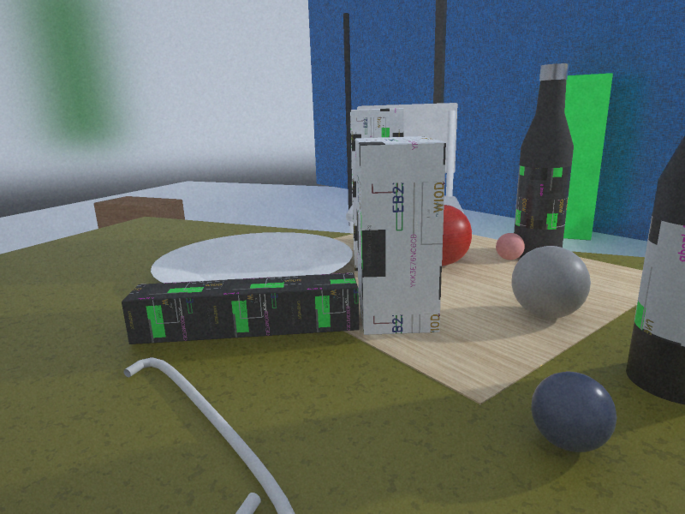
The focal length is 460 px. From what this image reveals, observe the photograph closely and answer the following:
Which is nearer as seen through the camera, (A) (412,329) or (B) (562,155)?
(A) (412,329)

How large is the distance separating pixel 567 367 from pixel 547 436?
0.351 ft

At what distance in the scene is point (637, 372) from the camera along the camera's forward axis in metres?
0.32

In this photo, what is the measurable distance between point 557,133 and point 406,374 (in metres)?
0.37

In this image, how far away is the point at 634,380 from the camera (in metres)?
0.32

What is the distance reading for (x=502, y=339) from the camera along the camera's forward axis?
0.39 metres

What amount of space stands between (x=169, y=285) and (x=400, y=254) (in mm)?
208

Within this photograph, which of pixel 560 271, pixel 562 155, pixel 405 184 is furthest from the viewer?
pixel 562 155

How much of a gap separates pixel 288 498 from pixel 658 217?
0.28 meters

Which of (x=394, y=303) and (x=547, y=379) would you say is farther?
(x=394, y=303)

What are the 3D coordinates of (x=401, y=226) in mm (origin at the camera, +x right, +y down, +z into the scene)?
(47, -24, 373)

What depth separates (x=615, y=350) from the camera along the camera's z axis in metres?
0.36

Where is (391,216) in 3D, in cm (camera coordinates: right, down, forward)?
(3.9, -3.3, 37.1)

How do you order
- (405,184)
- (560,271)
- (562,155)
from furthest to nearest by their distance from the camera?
(562,155) > (560,271) > (405,184)

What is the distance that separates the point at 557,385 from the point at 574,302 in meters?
0.16

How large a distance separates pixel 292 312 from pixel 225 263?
0.752 feet

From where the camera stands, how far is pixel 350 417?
0.967 feet

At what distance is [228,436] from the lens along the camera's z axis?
10.71 inches

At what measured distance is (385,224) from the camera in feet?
1.22

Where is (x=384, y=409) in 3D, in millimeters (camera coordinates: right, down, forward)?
(28, 99, 302)

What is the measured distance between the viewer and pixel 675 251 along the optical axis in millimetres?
282

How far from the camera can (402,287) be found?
1.275ft

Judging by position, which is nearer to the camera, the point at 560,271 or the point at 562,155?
the point at 560,271
